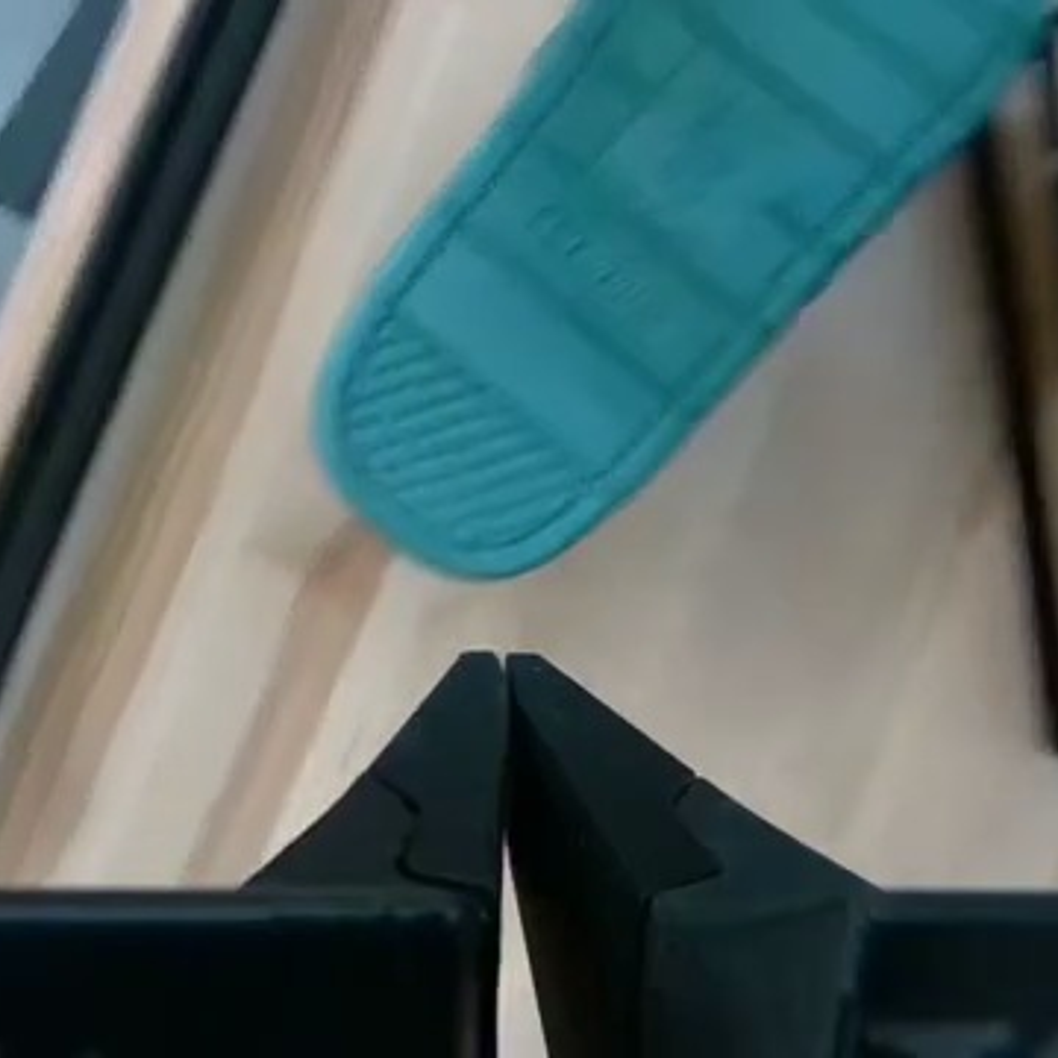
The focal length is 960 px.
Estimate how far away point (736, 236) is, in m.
0.22
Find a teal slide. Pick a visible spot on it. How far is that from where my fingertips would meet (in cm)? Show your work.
Where the fingertips would meet: pixel (518, 703), depth ≈ 11.0 cm
Teal slide: pixel (721, 133), depth ≈ 22.5 cm
Ahead = object depth - fingertip depth = 22.5 - 11.0 = 11.5 cm
Right of the fingertips ≈ 5.9 cm
Down from the fingertips ≈ -11.5 cm
Straight-line distance = sqrt(ahead^2 + right^2 + down^2) = sqrt(11.5^2 + 5.9^2 + (-11.5)^2) = 17.3 cm
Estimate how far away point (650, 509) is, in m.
0.29
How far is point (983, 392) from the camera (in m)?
0.28
